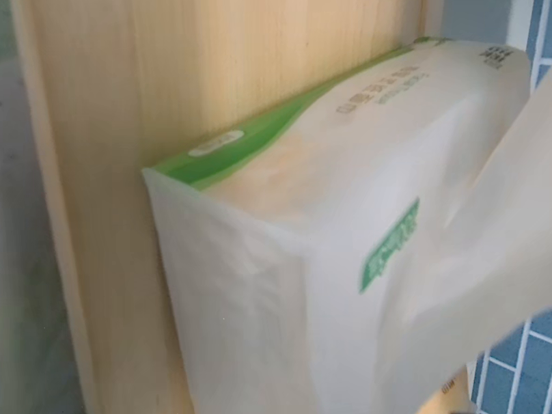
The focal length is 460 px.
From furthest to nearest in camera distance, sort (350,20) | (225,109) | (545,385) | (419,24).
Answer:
(545,385) > (419,24) > (350,20) > (225,109)

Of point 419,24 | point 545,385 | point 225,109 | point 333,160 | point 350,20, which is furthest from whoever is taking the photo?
point 545,385

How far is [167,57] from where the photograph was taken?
103mm

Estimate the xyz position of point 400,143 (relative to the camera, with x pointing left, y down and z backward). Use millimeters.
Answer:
(-30, -14, -106)

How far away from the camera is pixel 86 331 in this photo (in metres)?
0.104

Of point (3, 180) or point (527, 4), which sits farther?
point (527, 4)

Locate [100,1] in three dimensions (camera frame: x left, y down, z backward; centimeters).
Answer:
(3.4, -3.7, -8.8)

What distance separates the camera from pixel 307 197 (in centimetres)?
9.1

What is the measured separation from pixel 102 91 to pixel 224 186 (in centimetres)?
3.0

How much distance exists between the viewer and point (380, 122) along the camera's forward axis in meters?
0.114

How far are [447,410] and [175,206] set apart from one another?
0.148 m

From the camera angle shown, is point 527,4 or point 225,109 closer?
point 225,109

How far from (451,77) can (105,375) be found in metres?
0.121

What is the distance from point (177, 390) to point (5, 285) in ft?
0.167

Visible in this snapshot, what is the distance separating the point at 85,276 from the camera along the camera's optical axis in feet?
0.327

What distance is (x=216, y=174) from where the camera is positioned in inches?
3.85

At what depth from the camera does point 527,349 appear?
59.2 centimetres

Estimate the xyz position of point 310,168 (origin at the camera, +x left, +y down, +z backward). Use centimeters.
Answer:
(-0.8, -0.8, -9.9)

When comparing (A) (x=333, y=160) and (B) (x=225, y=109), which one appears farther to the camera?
(B) (x=225, y=109)

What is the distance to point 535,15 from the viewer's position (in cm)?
44.8

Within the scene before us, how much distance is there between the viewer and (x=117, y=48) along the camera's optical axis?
0.093 meters

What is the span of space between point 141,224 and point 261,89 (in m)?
0.050

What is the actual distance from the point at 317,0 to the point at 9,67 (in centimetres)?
8.8
